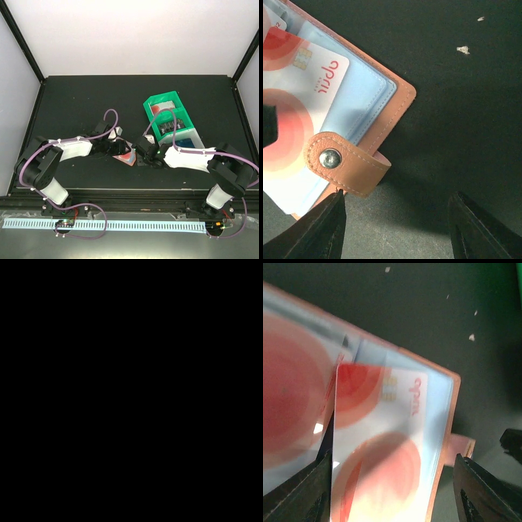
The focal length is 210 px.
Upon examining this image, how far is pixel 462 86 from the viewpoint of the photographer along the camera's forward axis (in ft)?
0.368

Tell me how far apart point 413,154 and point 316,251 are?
0.222ft

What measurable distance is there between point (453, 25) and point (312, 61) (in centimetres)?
8.1

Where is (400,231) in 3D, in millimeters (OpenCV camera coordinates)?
(4, 58, 118)

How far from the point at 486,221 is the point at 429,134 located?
5.8 centimetres

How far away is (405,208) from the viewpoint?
11.8cm

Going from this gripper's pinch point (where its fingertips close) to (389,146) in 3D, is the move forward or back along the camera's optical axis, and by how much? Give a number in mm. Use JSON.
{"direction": "forward", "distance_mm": 24}

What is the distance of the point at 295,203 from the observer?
0.121 meters

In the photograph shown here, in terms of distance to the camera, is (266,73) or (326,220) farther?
(266,73)

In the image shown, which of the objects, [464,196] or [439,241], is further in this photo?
[439,241]

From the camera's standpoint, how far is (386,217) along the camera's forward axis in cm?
12.0

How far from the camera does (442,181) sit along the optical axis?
0.114 metres

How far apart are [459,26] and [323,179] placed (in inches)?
4.42

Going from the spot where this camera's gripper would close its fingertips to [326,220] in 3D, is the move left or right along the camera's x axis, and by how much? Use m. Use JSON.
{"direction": "left", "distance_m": 0.025}

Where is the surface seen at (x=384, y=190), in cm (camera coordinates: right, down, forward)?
(-0.4, 3.5, 12.0)

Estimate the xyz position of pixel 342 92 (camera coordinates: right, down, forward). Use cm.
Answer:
(-2.7, -2.1, 11.6)

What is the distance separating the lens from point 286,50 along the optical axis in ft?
0.399

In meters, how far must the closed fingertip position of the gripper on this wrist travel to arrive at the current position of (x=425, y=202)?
0.027

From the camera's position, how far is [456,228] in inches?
3.36

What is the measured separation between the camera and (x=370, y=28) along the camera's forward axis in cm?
12.3

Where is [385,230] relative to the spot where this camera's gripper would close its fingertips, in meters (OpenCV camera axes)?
(-0.006, 0.024, 0.025)

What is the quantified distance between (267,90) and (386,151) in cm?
7.9

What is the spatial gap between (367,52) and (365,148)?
0.056 meters

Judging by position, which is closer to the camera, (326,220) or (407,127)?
(326,220)

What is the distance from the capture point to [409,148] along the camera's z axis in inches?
4.63
